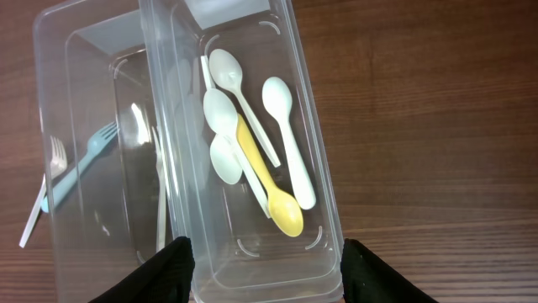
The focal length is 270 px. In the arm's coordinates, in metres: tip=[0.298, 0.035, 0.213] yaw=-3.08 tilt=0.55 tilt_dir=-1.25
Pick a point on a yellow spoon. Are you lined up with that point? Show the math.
Yellow spoon: pixel (284, 209)
Spot straight below the gripper: (296, 201)
Offset right in the image ~ -0.014 m
Offset up in the image ~ -0.009 m
Image right, in the arm's axes = (cos(yaw), sin(yaw)) = (cos(-3.08), sin(-3.08)) = (-0.998, -0.062)
Image up, in the arm's axes = (-sin(yaw), cos(yaw)) = (0.062, -0.998)
Move = offset right * image right + offset up * image up = -0.014 * (-0.998, -0.062) + (-0.009) * (0.062, -0.998) = (0.013, 0.010) m
Goal = tip + move = (0.298, 0.035) + (0.013, 0.010) = (0.311, 0.045) m
Distance to move = sqrt(0.013**2 + 0.010**2) = 0.016 m
Lined up (within 0.02 m)? 0.016 < 0.02, so yes
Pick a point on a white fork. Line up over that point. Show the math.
White fork: pixel (59, 162)
Spot straight below the gripper: (296, 201)
Offset right in the image ~ -0.332 m
Offset up in the image ~ 0.043 m
Image right, in the arm's axes = (cos(yaw), sin(yaw)) = (cos(-3.08), sin(-3.08)) = (-0.998, -0.062)
Image up, in the arm's axes = (-sin(yaw), cos(yaw)) = (0.062, -0.998)
Move = offset right * image right + offset up * image up = -0.332 * (-0.998, -0.062) + 0.043 * (0.062, -0.998) = (0.334, -0.022) m
Goal = tip + move = (0.298, 0.035) + (0.334, -0.022) = (0.632, 0.013) m
Distance to move = sqrt(0.334**2 + (-0.022)**2) = 0.335 m
Lined up to begin with (within 0.02 m)? 0.335 >= 0.02, so no
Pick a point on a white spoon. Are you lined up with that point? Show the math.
White spoon: pixel (275, 93)
Spot straight below the gripper: (296, 201)
Offset right in the image ~ -0.025 m
Offset up in the image ~ 0.122 m
Image right, in the arm's axes = (cos(yaw), sin(yaw)) = (cos(-3.08), sin(-3.08)) = (-0.998, -0.062)
Image up, in the arm's axes = (-sin(yaw), cos(yaw)) = (0.062, -0.998)
Move = offset right * image right + offset up * image up = -0.025 * (-0.998, -0.062) + 0.122 * (0.062, -0.998) = (0.033, -0.120) m
Goal = tip + move = (0.298, 0.035) + (0.033, -0.120) = (0.331, -0.085) m
Distance to move = sqrt(0.033**2 + (-0.120)**2) = 0.124 m
Lined up (within 0.02 m)? 0.124 >= 0.02, so no
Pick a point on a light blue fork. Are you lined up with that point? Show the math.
Light blue fork: pixel (102, 138)
Spot straight below the gripper: (296, 201)
Offset right in the image ~ -0.265 m
Offset up in the image ~ 0.076 m
Image right, in the arm's axes = (cos(yaw), sin(yaw)) = (cos(-3.08), sin(-3.08)) = (-0.998, -0.062)
Image up, in the arm's axes = (-sin(yaw), cos(yaw)) = (0.062, -0.998)
Move = offset right * image right + offset up * image up = -0.265 * (-0.998, -0.062) + 0.076 * (0.062, -0.998) = (0.269, -0.059) m
Goal = tip + move = (0.298, 0.035) + (0.269, -0.059) = (0.567, -0.024) m
Distance to move = sqrt(0.269**2 + (-0.059)**2) = 0.275 m
Lined up (within 0.02 m)? 0.275 >= 0.02, so no
